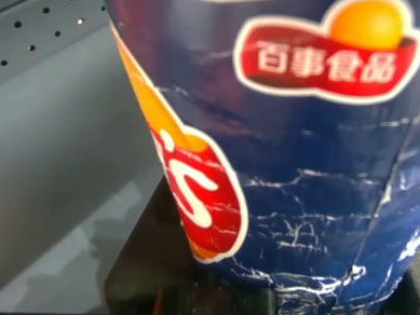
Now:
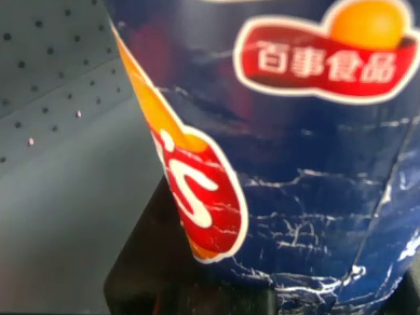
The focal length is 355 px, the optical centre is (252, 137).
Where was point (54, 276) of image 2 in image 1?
[32, 202]
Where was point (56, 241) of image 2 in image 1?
[34, 166]
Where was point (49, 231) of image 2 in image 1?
[26, 156]
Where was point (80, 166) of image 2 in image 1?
[61, 90]
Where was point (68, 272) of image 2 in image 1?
[47, 199]
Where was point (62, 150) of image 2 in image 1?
[41, 72]
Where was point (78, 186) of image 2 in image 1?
[58, 110]
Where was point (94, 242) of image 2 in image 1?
[75, 169]
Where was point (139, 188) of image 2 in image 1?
[126, 115]
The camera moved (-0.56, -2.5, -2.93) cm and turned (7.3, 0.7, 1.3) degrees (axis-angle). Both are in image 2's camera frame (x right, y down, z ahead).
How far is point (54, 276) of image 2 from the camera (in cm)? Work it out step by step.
Same point in image 1: (32, 202)
Lens distortion: small
With the camera's turn undone = (32, 202) rotated by (-7.3, -0.7, -1.3) degrees = (21, 256)
Disparity in x = 21 - 54 = -33 px
Pixels from centre = 21 - 252 = -231 px
Depth = (focal length * move right - pixels from centre * move ahead) / disparity = (355 * (-0.56) - (-231) * (-2.93)) / (-33) = (-198.8 - 676.83) / (-33) = -875.63 / (-33) = 26.5 cm
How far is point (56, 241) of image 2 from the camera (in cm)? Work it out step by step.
Same point in image 1: (34, 166)
Lens distortion: small
With the camera's turn undone = (34, 166) rotated by (-7.3, -0.7, -1.3) degrees = (25, 218)
Disparity in x = 25 - 56 = -31 px
Pixels from centre = 25 - 252 = -227 px
Depth = (focal length * move right - pixels from centre * move ahead) / disparity = (355 * (-0.56) - (-227) * (-2.93)) / (-31) = (-198.8 - 665.11) / (-31) = -863.91 / (-31) = 27.9 cm
